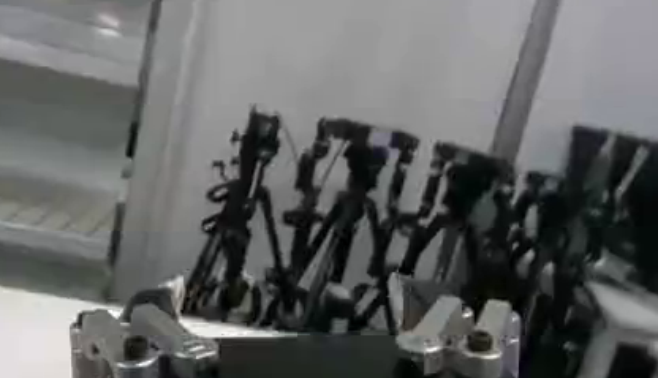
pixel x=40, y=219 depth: 1.107 meters
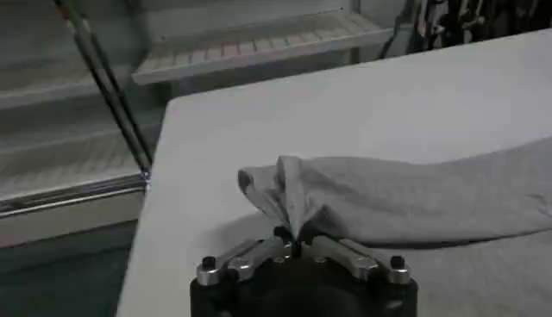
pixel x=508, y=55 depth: 0.588 meters
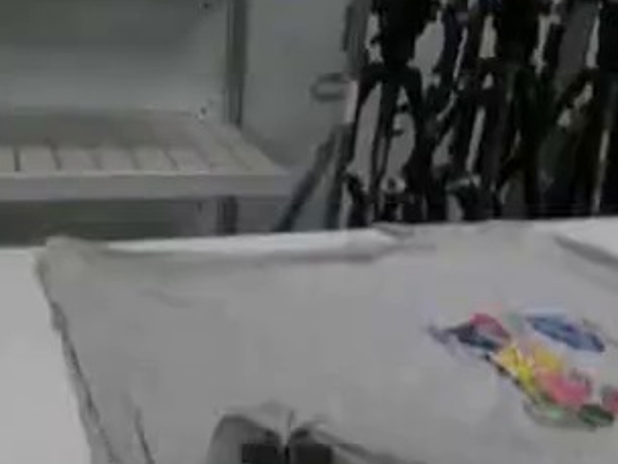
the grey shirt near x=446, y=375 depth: 0.458 meters
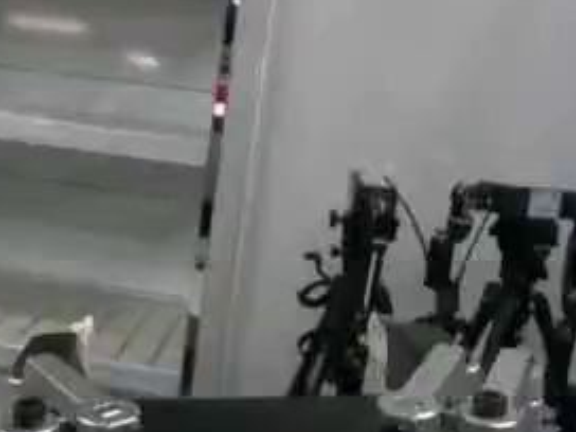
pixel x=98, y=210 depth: 1.457 meters
